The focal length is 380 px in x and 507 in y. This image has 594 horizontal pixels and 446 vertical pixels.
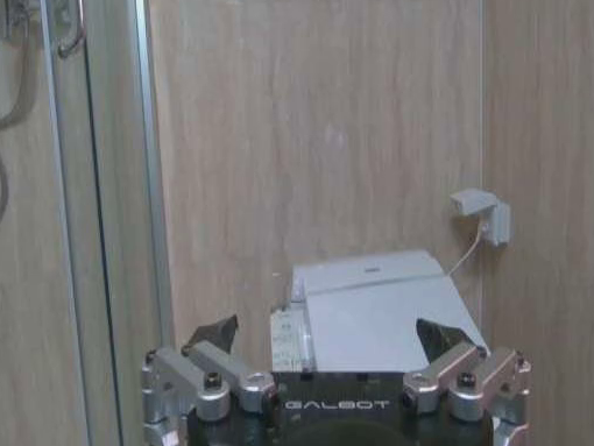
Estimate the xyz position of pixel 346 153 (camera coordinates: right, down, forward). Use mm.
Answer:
(155, -165, 1177)

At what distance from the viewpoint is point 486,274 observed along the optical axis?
1242mm

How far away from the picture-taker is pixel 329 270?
1.007 metres

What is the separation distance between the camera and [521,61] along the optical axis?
1025mm

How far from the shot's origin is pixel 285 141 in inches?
45.34

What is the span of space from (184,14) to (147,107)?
22.6 centimetres

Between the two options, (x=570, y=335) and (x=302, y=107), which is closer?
(x=570, y=335)

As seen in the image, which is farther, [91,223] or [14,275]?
[14,275]

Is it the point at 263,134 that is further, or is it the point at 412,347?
the point at 263,134

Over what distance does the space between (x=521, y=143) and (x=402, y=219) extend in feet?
1.255

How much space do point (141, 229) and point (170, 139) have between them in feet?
0.699

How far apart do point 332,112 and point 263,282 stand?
45.0 centimetres

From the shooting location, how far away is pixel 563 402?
956 millimetres

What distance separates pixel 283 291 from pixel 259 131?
1.253ft

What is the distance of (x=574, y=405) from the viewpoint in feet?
3.023

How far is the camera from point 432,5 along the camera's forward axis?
1.169 metres

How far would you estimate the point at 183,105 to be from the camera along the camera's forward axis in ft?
3.629

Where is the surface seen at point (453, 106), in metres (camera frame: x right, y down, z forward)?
(0.512, -0.286, 1.201)

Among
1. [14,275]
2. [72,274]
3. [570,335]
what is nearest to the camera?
[72,274]

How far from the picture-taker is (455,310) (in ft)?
2.766

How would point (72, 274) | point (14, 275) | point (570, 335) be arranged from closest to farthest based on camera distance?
point (72, 274)
point (570, 335)
point (14, 275)

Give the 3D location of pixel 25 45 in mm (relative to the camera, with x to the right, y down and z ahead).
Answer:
(-743, -364, 1049)

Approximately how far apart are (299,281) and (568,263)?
67.8 cm
